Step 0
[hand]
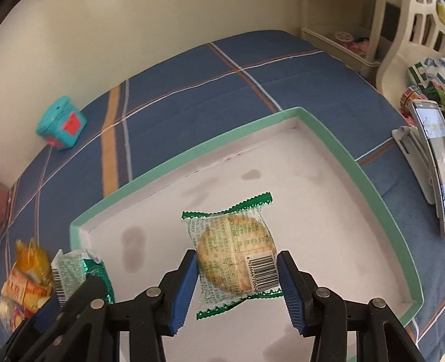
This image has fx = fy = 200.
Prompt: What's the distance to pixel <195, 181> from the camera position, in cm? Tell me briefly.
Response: 19.8 cm from the camera.

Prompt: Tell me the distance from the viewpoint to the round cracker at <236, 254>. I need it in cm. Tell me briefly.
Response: Somewhere near 11.0 cm.

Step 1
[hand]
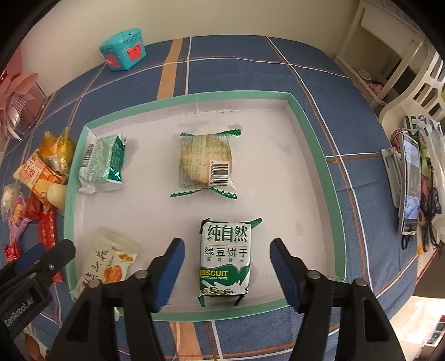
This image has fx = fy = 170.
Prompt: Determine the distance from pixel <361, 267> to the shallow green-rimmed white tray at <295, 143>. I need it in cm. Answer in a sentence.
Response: I get 18.0 cm.

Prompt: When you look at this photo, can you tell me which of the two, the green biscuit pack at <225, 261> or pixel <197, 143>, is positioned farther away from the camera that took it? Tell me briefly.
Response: pixel <197, 143>

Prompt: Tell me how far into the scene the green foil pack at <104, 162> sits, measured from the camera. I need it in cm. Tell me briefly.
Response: Maybe 14.6 cm.

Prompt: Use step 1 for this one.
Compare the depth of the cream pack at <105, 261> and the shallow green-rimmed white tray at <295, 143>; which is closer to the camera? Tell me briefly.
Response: the cream pack

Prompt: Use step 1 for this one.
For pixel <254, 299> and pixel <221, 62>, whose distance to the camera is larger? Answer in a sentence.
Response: It would be pixel <221, 62>.

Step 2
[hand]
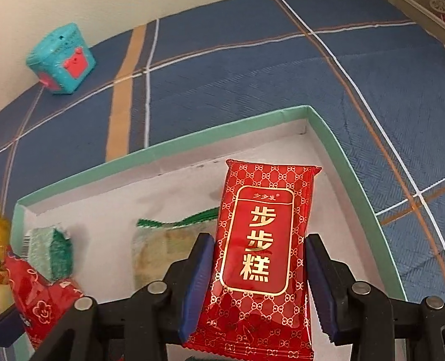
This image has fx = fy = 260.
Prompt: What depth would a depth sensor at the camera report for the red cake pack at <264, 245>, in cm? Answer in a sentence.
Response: It's 12.1 cm away.

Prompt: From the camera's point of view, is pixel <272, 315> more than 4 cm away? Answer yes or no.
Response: yes

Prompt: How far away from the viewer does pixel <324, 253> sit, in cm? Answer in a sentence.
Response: The camera is 9.5 cm from pixel <324, 253>.

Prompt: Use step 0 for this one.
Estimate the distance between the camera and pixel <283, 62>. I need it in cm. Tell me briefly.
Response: Somewhere near 27.9 cm.

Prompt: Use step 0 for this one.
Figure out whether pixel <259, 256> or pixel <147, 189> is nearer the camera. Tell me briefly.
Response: Pixel <259, 256>, I think.

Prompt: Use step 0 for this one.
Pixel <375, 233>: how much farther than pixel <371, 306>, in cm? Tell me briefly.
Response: Just about 8.4 cm.

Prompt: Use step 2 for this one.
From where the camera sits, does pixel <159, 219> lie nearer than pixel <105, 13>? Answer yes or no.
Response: yes

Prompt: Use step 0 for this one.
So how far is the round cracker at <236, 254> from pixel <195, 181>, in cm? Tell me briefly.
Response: Close to 10.3 cm.

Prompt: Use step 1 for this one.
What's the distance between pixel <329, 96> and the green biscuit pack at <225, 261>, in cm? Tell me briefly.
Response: ~31.5 cm

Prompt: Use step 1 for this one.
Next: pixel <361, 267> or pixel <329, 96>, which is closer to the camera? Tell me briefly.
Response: Should be pixel <361, 267>.

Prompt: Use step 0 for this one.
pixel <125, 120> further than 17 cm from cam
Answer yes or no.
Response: yes

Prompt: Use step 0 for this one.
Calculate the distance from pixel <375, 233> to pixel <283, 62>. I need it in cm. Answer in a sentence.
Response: They're about 29.0 cm apart.

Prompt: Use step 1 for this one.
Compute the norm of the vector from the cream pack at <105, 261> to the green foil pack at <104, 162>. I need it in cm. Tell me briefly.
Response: ~10.1 cm

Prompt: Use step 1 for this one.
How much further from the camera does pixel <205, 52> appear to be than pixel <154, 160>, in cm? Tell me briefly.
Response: Around 7.1 cm, I think.

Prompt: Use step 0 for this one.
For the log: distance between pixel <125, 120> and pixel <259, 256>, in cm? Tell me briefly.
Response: 27.5 cm

